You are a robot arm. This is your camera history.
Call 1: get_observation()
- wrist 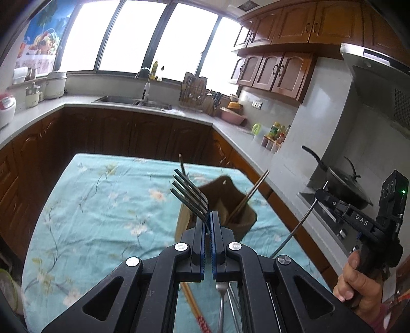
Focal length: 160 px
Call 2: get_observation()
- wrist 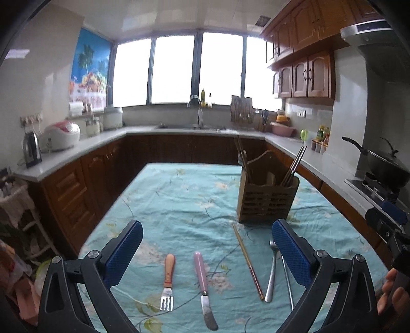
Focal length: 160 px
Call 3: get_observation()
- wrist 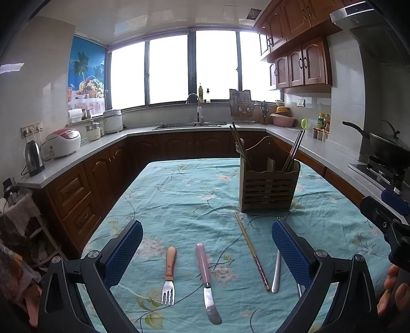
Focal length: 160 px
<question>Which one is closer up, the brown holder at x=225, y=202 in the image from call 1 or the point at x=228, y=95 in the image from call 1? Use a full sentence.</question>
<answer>Between the brown holder at x=225, y=202 in the image from call 1 and the point at x=228, y=95 in the image from call 1, the one more in the foreground is the brown holder at x=225, y=202 in the image from call 1.</answer>
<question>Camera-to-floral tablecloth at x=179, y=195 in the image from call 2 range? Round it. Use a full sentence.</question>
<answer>The floral tablecloth at x=179, y=195 in the image from call 2 lies at roughly 2 feet from the camera.</answer>
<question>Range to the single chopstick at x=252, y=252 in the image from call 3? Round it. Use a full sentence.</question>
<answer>In camera coordinates, the single chopstick at x=252, y=252 in the image from call 3 has a depth of 1 foot.</answer>
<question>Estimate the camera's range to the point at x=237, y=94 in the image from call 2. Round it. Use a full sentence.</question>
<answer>The photo places the point at x=237, y=94 in the image from call 2 at a depth of 7 feet.</answer>
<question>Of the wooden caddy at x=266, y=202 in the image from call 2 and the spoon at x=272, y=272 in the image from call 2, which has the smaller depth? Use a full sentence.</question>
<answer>Of the wooden caddy at x=266, y=202 in the image from call 2 and the spoon at x=272, y=272 in the image from call 2, the shallower in depth is the spoon.</answer>
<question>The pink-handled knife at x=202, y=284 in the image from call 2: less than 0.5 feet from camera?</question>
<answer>no</answer>
